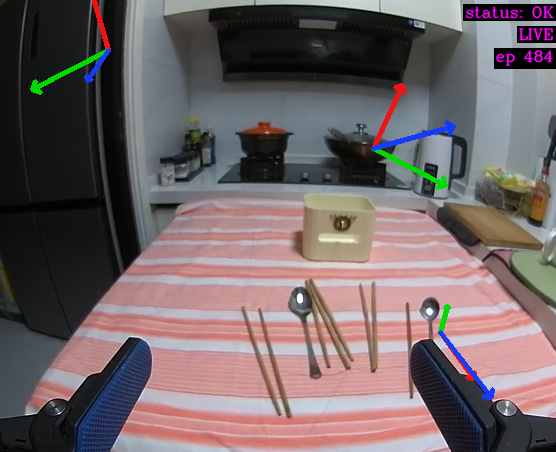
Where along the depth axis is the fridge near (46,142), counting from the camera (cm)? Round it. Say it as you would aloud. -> ninety-seven centimetres
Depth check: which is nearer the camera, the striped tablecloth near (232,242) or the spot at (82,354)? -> the spot at (82,354)
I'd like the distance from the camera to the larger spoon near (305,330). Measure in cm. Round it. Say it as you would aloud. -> forty-eight centimetres
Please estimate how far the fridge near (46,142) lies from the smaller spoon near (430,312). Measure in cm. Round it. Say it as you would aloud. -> one hundred forty centimetres
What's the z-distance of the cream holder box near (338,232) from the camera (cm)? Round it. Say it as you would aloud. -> sixty-eight centimetres
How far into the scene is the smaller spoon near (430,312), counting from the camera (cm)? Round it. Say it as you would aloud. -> fifty centimetres
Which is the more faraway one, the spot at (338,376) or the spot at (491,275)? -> the spot at (491,275)
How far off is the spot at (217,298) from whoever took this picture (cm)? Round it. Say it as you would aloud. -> fifty-six centimetres
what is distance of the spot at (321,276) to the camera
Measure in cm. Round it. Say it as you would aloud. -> sixty-four centimetres
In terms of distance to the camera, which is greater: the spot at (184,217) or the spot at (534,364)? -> the spot at (184,217)
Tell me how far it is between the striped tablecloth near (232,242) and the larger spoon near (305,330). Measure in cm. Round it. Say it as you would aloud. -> thirty-eight centimetres
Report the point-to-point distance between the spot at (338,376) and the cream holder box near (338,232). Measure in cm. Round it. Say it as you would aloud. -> thirty-six centimetres
